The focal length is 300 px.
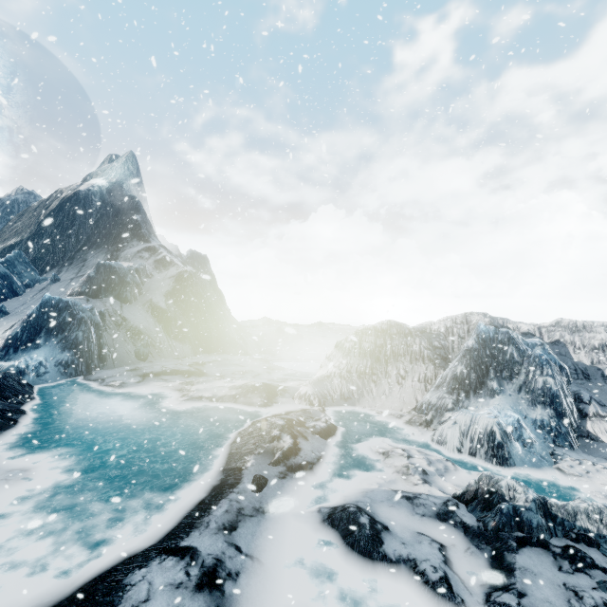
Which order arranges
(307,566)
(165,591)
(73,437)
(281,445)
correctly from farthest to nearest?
(73,437) > (281,445) > (307,566) > (165,591)

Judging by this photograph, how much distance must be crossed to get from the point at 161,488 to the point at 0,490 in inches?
170

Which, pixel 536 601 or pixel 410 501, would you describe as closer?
pixel 536 601

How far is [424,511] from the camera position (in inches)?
324

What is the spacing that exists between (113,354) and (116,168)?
44.1 m

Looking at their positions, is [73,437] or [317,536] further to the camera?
[73,437]

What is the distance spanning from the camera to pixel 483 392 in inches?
626

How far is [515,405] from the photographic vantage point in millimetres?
14680

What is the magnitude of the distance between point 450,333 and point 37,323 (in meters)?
31.8

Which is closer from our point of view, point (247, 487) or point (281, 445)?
point (247, 487)

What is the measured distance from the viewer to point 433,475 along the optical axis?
10.2 meters

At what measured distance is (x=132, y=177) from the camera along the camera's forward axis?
55125 millimetres

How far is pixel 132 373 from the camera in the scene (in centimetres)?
2297

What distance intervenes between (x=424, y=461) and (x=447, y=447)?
7.12 ft

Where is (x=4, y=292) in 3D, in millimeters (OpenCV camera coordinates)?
(-32782, -1195, 33250)

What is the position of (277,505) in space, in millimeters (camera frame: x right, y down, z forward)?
(-720, 5562, 8375)

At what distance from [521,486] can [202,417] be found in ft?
44.0

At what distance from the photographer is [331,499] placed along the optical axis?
9.01 metres

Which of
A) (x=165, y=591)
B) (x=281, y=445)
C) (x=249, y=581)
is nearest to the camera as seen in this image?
(x=165, y=591)

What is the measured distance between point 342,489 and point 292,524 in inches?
88.3

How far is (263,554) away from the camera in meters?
6.70

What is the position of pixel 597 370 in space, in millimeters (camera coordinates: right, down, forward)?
(15838, 3608, 16375)

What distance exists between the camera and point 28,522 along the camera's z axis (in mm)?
7660
